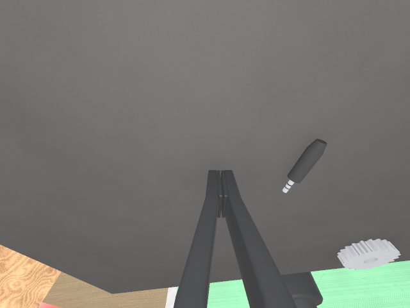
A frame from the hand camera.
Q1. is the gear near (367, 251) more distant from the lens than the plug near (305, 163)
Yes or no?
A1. yes

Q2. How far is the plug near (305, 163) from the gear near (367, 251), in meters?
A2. 0.163 m

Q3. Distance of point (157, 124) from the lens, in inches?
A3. 3.6 in

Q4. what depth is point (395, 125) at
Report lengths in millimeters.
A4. 92 mm

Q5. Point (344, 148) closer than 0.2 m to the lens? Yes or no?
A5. yes

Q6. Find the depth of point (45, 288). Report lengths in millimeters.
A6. 336 mm

